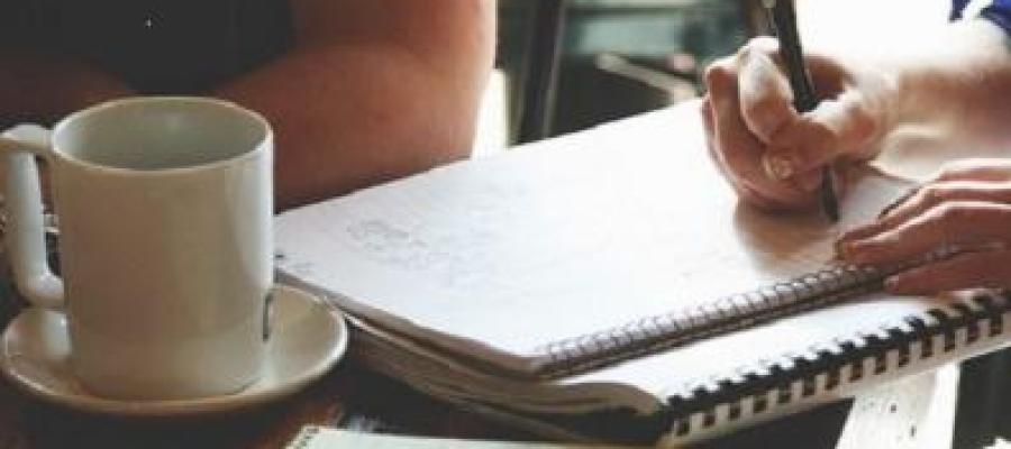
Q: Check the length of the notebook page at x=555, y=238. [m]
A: 0.27
